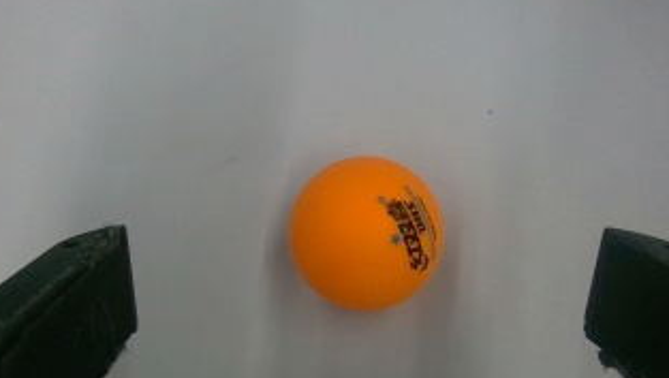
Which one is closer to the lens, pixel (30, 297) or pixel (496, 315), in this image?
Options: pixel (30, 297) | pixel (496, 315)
pixel (30, 297)

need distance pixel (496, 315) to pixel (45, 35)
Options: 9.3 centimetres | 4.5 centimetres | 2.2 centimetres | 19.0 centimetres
19.0 centimetres

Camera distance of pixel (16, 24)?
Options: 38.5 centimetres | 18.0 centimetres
18.0 centimetres

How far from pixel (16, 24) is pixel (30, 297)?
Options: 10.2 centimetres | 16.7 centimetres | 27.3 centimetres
16.7 centimetres

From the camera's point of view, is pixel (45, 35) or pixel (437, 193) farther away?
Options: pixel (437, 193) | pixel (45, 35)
pixel (45, 35)

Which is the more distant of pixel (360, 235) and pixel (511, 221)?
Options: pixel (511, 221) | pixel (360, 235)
pixel (511, 221)

